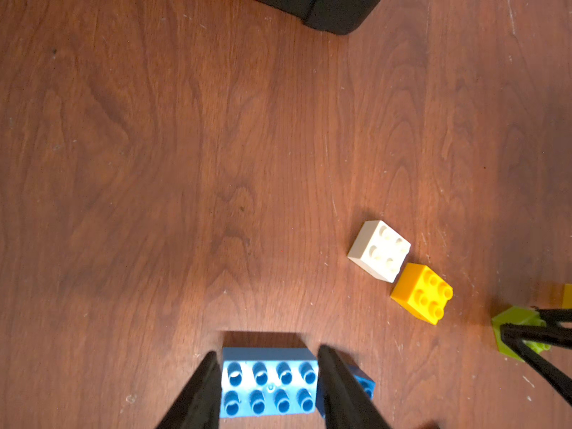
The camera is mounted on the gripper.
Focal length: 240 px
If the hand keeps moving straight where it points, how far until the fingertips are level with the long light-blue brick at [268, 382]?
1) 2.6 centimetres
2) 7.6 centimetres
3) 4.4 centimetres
1) 2.6 centimetres
